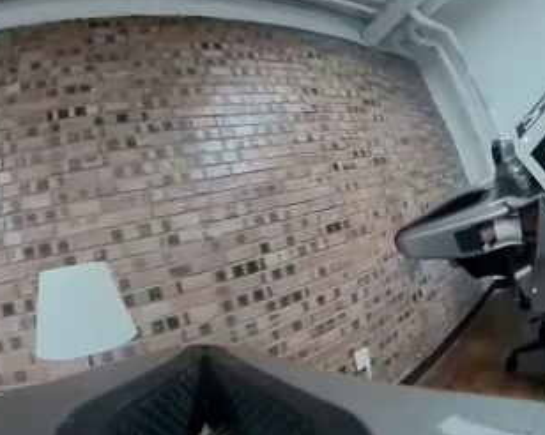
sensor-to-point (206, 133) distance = 1.12 meters
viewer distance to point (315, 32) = 1.78 meters
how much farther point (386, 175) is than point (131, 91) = 0.72 meters
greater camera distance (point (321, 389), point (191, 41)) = point (191, 41)
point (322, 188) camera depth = 1.39 meters
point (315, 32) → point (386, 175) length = 1.15 meters
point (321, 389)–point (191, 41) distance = 1.56 meters
